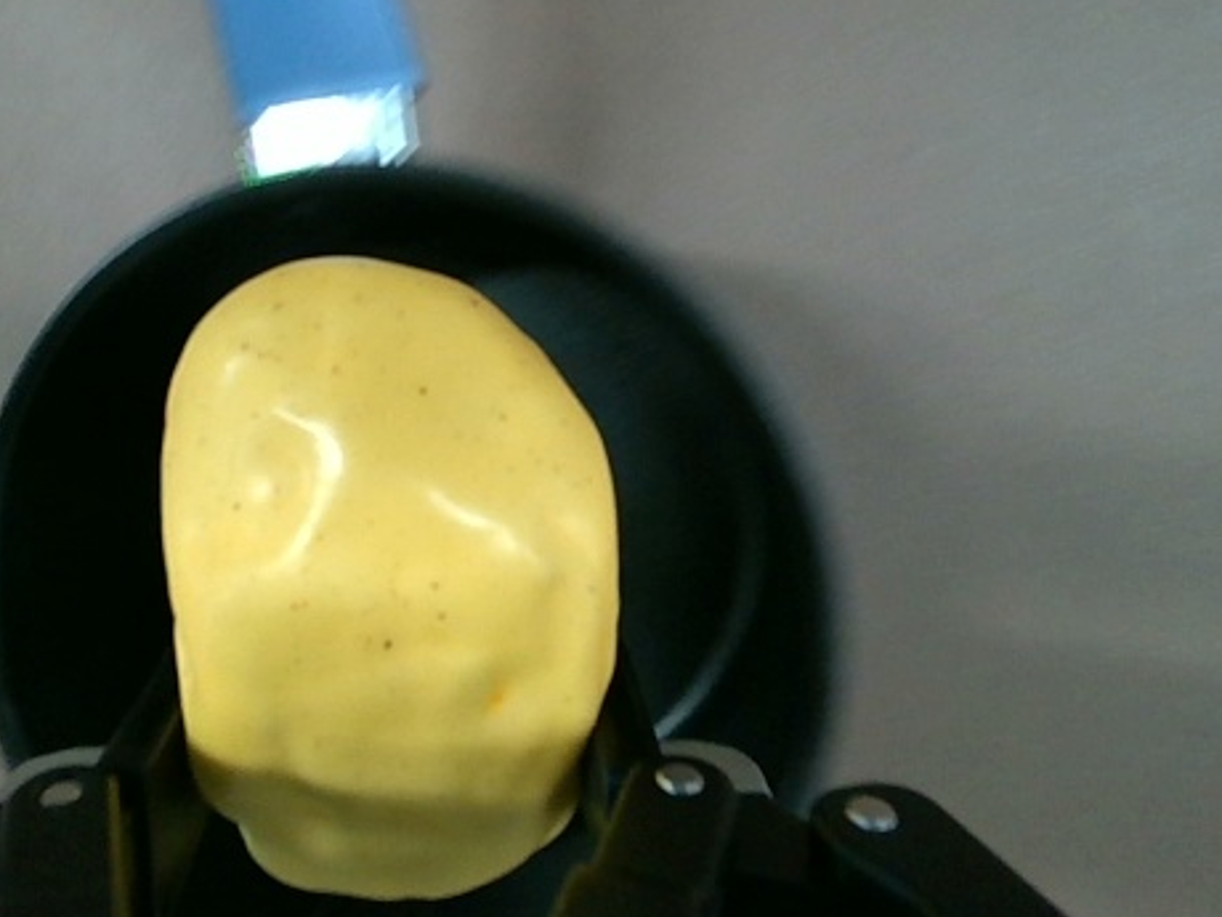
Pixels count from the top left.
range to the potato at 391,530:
12 centimetres.
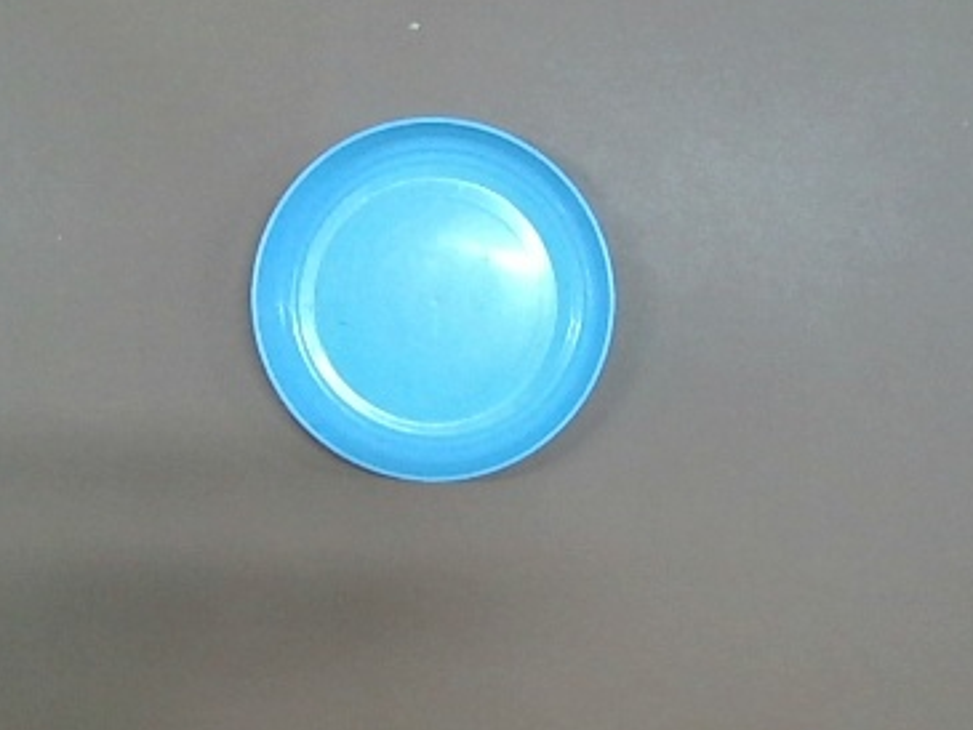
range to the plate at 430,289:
58 centimetres.
